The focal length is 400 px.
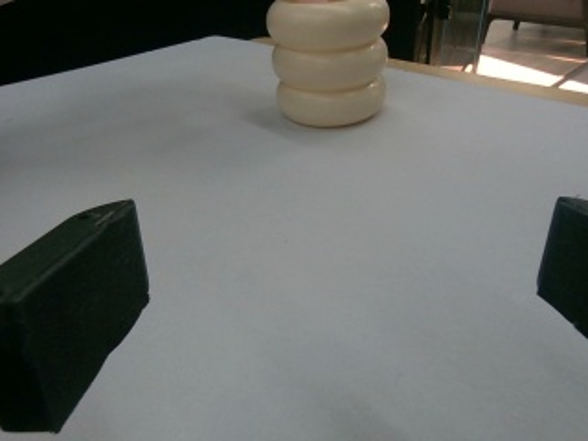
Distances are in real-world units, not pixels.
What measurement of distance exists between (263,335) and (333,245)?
0.069m

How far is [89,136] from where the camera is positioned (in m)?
0.383

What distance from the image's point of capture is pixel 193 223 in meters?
0.256

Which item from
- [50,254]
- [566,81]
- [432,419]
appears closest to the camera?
[50,254]

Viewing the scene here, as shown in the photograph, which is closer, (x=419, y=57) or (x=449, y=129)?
(x=449, y=129)

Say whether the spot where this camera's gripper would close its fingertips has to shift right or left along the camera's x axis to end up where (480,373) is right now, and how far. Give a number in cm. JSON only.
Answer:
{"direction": "right", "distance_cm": 5.9}

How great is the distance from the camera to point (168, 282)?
21.4 centimetres

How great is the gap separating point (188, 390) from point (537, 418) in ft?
0.430

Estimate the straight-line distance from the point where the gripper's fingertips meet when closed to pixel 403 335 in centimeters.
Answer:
8.1

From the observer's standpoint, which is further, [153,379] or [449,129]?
[449,129]

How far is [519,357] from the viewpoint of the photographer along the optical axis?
0.515 ft

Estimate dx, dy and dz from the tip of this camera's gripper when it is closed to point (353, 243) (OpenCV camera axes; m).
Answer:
(0.020, 0.007, 0.113)

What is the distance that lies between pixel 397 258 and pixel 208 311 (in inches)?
3.97

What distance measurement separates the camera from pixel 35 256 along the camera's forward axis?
6.7cm

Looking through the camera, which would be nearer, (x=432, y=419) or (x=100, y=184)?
(x=432, y=419)

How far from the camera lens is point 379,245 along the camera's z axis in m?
0.221

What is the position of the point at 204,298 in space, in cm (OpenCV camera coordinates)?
(-4.4, 3.9, 20.2)

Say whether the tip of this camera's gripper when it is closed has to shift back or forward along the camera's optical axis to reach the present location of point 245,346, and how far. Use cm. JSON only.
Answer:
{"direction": "forward", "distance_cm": 6.4}

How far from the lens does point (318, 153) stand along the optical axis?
31.8 centimetres

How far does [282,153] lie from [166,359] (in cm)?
19.2

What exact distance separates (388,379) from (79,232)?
0.127 meters

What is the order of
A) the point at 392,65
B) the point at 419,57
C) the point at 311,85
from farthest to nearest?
1. the point at 419,57
2. the point at 392,65
3. the point at 311,85

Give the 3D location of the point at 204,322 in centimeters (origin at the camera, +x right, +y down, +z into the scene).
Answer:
(-4.2, 4.8, 18.9)

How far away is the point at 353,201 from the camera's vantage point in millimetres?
259

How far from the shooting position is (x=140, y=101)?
0.453m

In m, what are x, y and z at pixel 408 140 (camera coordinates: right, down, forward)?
(0.094, -0.065, 0.322)

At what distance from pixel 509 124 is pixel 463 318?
9.06 inches
